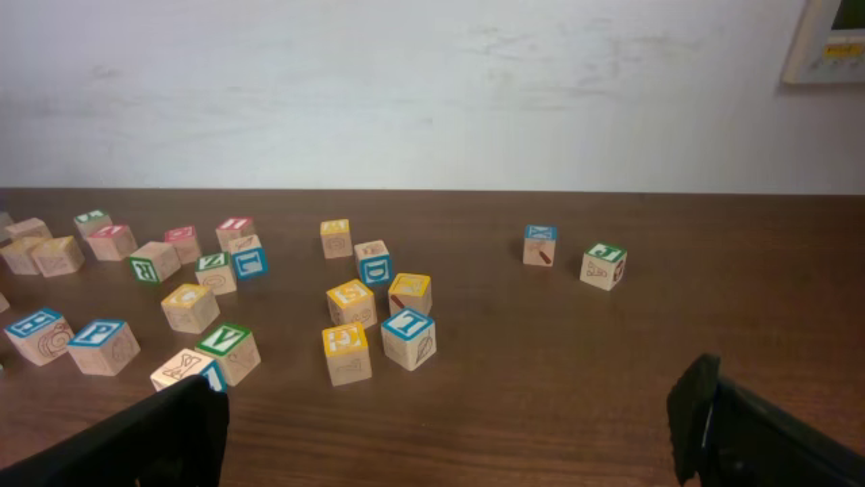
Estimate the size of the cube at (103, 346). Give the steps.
Real span ≈ 4.3 cm
Endpoints: (89, 325), (119, 370)
Span in the image = √((119 - 89)² + (370 - 325)²) = 54 px
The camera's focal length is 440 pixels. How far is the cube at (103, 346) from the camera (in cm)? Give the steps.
Distance from the camera = focal length · real span / span in the image = 440 · 4.3 / 54 = 35.0 cm
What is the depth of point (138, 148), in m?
0.657
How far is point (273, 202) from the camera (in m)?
0.622
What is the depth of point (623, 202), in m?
0.577
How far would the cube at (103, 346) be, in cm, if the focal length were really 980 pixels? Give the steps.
Distance from the camera = focal length · real span / span in the image = 980 · 4.3 / 54 = 78.0 cm
